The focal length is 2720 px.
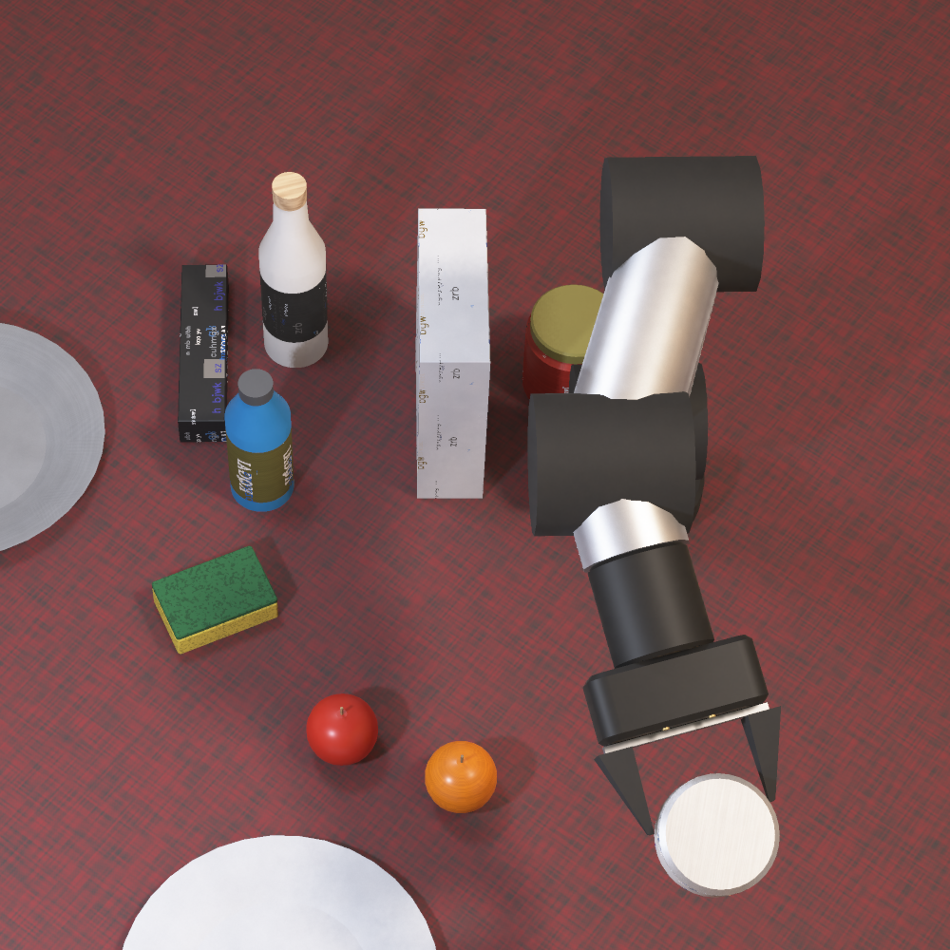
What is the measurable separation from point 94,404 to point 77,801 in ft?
1.279

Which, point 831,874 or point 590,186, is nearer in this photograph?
point 831,874

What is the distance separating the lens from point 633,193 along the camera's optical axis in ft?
6.541

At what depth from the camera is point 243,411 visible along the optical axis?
7.684 ft

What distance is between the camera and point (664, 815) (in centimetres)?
189.9

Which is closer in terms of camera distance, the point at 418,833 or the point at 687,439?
the point at 687,439

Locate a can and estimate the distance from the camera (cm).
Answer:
[716,835], 189.7 cm

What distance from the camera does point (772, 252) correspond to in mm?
2627

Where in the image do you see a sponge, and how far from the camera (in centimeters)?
[215, 599], 236.0 centimeters

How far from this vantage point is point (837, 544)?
96.31 inches

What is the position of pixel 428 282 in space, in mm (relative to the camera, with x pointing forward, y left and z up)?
(2328, 39, 165)

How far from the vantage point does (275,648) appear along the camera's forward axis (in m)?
2.371

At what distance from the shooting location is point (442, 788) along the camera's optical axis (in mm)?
2252

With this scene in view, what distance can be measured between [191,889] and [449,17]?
99.9cm

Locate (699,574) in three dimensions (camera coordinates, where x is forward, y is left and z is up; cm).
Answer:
(242.5, -20.0, -8.9)

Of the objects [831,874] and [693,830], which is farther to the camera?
[831,874]

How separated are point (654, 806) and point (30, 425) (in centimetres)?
67.3

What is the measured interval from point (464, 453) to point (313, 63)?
545 mm

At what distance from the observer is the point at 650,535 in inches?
75.32
